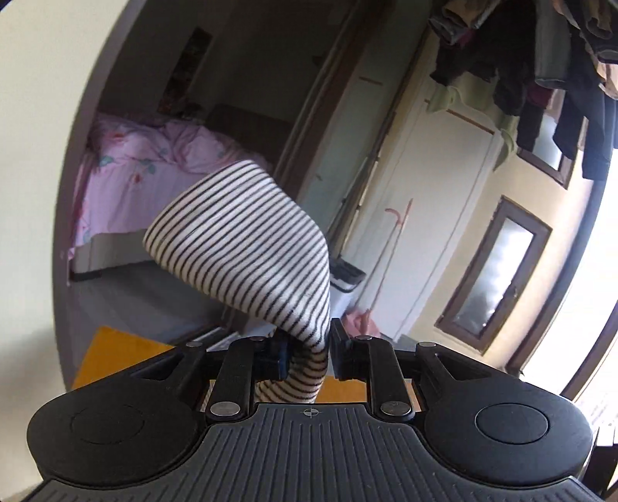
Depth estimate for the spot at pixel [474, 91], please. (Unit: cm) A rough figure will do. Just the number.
118
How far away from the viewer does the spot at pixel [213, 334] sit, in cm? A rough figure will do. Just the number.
108
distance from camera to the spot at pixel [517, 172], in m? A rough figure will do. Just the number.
1.41
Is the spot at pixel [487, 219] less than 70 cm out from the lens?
No
